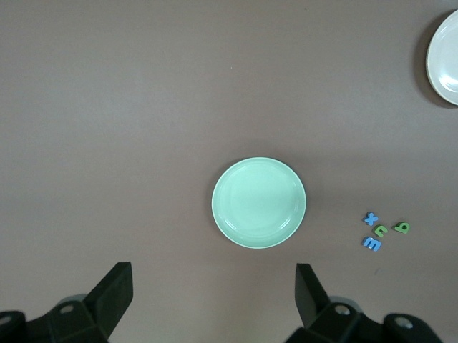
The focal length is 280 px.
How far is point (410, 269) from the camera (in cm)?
65.2
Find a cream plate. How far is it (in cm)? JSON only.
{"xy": [445, 57], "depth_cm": 56.7}
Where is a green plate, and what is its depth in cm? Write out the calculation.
Position in the image: (258, 203)
Endpoints: (211, 203), (305, 203)
Size in pixels = 305 - 211 = 94 px
Actual size ≈ 20.1 cm
Depth = focal length × actual size / size in pixels = 280 × 20.1 / 94 = 59.9 cm
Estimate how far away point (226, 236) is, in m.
0.599
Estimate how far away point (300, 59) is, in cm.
57.3
